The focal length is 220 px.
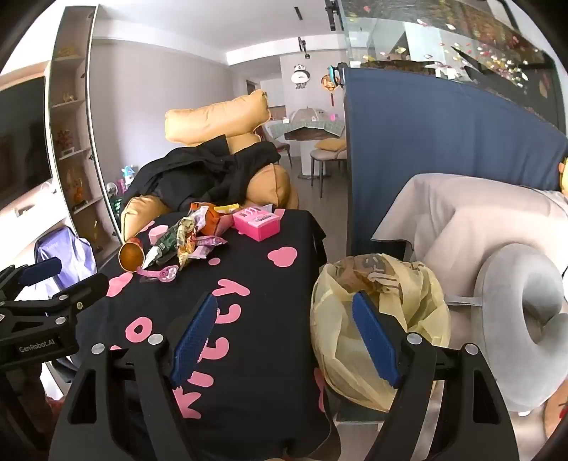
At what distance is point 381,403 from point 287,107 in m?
4.666

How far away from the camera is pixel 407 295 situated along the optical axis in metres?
0.304

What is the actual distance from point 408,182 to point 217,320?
1.733ft

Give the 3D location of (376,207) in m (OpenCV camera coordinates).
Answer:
(0.249, -0.085, 0.558)

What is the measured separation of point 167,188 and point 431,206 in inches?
34.25

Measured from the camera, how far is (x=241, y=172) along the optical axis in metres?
0.748

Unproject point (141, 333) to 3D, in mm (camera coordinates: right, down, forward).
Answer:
(-239, 160, 286)

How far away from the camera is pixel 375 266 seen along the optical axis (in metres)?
0.358

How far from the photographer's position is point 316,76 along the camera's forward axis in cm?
347.9

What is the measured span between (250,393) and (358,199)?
1.675 feet

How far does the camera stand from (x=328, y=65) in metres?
3.315

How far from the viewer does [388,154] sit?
0.479 metres

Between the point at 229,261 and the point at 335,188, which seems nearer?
the point at 229,261

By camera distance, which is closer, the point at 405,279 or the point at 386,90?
the point at 405,279

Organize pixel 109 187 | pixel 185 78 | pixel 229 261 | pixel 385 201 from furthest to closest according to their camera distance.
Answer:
pixel 185 78 → pixel 109 187 → pixel 385 201 → pixel 229 261

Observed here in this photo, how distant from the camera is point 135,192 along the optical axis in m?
0.786

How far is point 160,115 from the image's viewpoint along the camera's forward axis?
2.257 m

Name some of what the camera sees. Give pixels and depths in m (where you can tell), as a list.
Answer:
- pink box (256, 222): 0.520 m
- covered seat (462, 220): 0.265 m
- paper cup (130, 256): 0.435 m
- yellow plastic bag (417, 301): 0.301 m
- grey neck pillow (522, 319)
